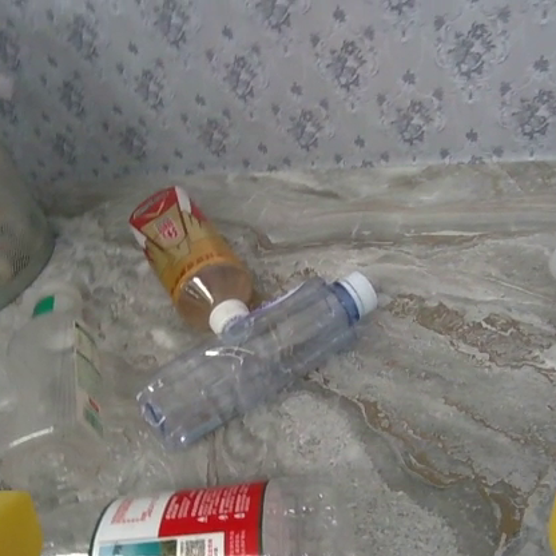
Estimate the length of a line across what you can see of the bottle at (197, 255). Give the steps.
Actual span ≈ 6.0 cm
Opposite edges: (160, 281), (222, 239)
Span in pixels = √((222 − 160)² + (281 − 239)²) = 75 px
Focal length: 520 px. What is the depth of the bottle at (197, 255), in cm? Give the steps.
Distance = focal length × actual span ÷ span in pixels = 520 × 6.0 ÷ 75 = 41.6 cm
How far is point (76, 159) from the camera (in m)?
0.710
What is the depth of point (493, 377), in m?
0.345
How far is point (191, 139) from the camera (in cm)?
62.9
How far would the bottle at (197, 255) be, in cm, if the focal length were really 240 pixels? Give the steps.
Distance = focal length × actual span ÷ span in pixels = 240 × 6.0 ÷ 75 = 19.2 cm
